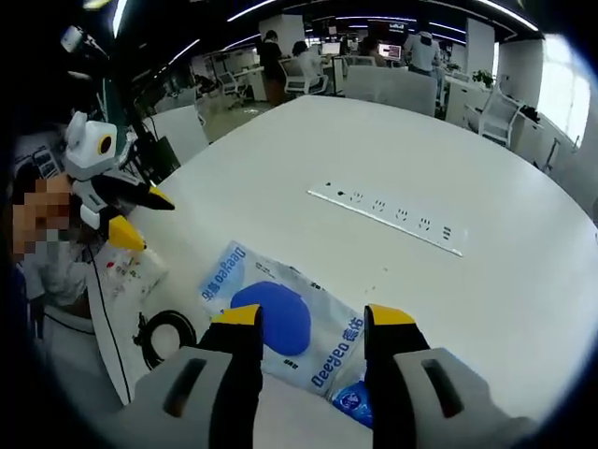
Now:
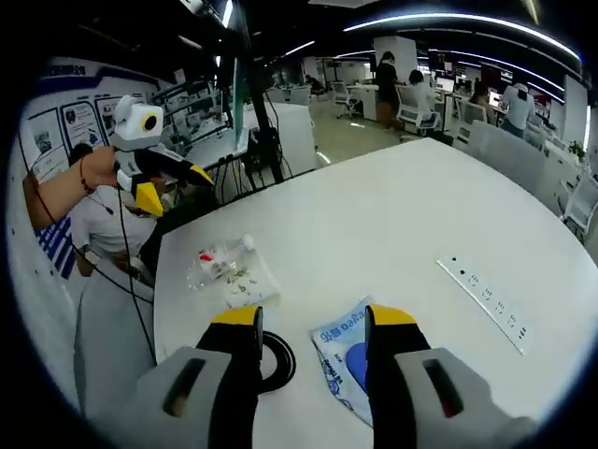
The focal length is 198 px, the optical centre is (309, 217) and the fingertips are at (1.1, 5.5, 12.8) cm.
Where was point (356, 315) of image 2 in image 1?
[225, 263]
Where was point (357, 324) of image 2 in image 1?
[231, 273]
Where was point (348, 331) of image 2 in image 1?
[226, 283]
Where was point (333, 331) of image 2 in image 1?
[211, 287]
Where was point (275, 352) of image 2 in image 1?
[175, 326]
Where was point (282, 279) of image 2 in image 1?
[168, 257]
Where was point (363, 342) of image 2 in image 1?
[241, 290]
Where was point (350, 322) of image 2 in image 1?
[223, 272]
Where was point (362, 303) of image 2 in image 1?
[228, 251]
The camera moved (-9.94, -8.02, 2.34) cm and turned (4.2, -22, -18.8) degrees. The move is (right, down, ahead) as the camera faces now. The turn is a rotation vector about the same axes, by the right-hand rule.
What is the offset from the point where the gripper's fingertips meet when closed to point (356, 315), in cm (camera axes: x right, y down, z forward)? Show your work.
In image 1: (225, 263)
Lens distortion: too large to triangulate
Depth by eye ≈ 24.7 cm
Right of the camera ≈ 6.6 cm
Down from the camera ≈ 13.7 cm
Offset = (right, down, depth) - fingertips = (6.6, 13.7, 24.7) - (1.1, 5.5, 12.8) = (5.5, 8.2, 11.9) cm
Between the fingers? no
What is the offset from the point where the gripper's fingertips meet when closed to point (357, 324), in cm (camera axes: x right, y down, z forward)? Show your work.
In image 1: (231, 273)
Lens distortion: too large to triangulate
Depth by eye ≈ 24.5 cm
Right of the camera ≈ 6.8 cm
Down from the camera ≈ 15.1 cm
Offset = (right, down, depth) - fingertips = (6.8, 15.1, 24.5) - (1.1, 5.5, 12.8) = (5.7, 9.6, 11.7) cm
Between the fingers? no
